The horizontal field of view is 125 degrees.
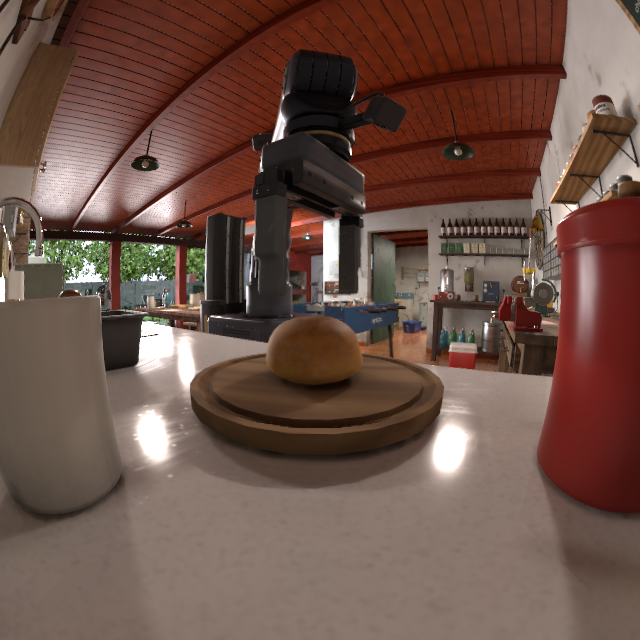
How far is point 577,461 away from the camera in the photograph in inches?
3.52

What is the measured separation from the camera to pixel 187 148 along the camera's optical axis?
2.30 m

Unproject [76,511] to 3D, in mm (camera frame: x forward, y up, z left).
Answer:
(80, -88, 112)

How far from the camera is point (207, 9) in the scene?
0.79 m

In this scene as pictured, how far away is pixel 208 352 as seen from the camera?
437 millimetres

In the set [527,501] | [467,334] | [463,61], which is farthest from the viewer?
[467,334]

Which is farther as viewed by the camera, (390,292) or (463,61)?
(390,292)

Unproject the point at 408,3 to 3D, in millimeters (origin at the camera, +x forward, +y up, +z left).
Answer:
(794, 1585, -443)

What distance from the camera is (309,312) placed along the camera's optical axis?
3053mm

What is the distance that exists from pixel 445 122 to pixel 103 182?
139.24 inches

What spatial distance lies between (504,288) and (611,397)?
15.190 feet

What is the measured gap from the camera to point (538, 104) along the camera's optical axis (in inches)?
53.90

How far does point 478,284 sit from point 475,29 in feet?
12.19

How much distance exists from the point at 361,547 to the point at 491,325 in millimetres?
4254

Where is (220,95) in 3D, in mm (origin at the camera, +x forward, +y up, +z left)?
(1593, 1617, 717)

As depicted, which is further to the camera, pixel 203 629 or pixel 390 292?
pixel 390 292

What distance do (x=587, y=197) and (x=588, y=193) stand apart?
3.8cm

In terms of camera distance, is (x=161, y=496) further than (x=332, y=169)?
No

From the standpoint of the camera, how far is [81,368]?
9.4 cm

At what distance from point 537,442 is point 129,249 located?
1399.3 centimetres

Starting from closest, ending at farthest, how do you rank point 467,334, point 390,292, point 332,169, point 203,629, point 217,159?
point 203,629 → point 332,169 → point 217,159 → point 467,334 → point 390,292

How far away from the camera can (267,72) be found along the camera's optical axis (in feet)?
4.63

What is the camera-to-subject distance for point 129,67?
1.05m
